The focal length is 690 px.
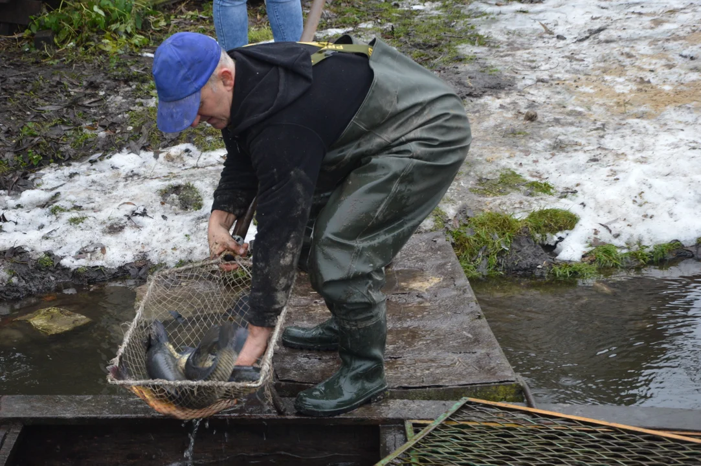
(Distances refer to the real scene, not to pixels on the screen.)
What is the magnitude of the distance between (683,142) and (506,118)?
153 centimetres

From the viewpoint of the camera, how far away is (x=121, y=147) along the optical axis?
6.25 meters

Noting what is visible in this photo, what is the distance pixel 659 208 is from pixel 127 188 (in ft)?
13.8

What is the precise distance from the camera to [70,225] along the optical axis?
529 centimetres

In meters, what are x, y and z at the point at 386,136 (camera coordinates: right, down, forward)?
(0.15, -0.39, 2.77)

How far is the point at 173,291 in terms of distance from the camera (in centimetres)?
396

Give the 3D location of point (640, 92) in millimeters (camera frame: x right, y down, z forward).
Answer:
(2829, -1367, 6699)

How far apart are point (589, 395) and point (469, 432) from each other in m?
1.26

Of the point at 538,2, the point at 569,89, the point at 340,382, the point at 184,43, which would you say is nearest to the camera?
the point at 184,43

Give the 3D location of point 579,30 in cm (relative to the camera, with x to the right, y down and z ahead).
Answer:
(271, -240, 812)

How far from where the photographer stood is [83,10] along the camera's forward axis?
795 centimetres

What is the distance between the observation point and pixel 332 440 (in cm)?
307

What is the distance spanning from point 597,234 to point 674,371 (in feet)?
4.67

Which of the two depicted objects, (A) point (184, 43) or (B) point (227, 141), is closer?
(A) point (184, 43)

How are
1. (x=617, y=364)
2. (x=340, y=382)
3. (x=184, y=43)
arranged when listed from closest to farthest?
1. (x=184, y=43)
2. (x=340, y=382)
3. (x=617, y=364)

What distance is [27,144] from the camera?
20.4ft

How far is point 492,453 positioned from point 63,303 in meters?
3.27

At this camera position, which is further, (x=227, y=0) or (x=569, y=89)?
(x=569, y=89)

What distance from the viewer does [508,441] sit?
8.91 ft

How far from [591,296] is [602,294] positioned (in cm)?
8

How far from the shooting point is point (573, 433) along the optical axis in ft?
8.95

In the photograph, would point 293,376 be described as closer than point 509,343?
Yes

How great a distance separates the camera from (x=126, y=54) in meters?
7.71
